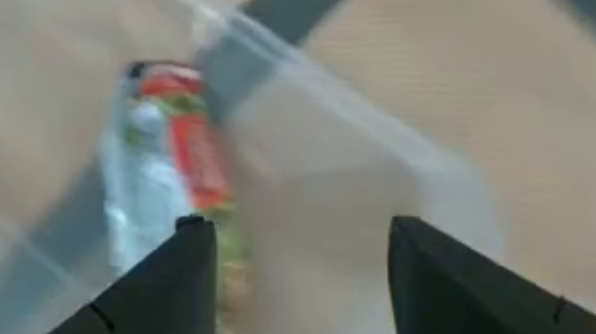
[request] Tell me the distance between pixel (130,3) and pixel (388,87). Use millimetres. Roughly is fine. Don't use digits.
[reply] One hundred three millimetres.
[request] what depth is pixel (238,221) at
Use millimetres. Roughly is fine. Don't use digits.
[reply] Two hundred forty-six millimetres.
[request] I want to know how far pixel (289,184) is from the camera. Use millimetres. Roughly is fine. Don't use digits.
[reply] Two hundred forty-two millimetres.
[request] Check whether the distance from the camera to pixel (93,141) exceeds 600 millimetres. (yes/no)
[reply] No.
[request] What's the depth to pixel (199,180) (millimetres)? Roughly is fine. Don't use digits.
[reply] Two hundred eighteen millimetres.
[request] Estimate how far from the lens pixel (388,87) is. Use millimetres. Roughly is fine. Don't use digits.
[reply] Two hundred thirty-five millimetres.
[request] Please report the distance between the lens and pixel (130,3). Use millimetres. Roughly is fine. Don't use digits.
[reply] Two hundred fifty-one millimetres.
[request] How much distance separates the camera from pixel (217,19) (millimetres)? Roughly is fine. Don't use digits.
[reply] Two hundred forty-five millimetres.
